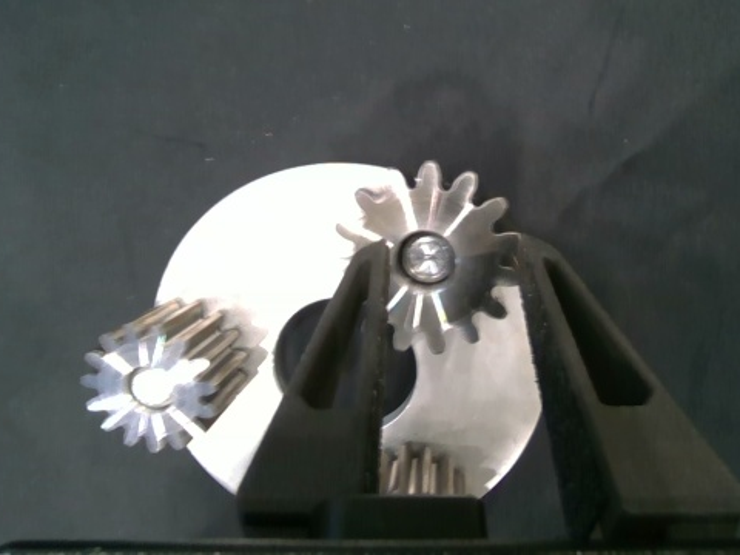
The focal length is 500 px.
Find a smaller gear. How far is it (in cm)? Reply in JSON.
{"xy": [170, 378], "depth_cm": 14.4}
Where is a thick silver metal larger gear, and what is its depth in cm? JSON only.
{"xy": [430, 222], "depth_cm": 12.1}
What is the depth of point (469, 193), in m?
0.119
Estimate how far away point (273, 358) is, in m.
0.164
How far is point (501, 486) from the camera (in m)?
0.184
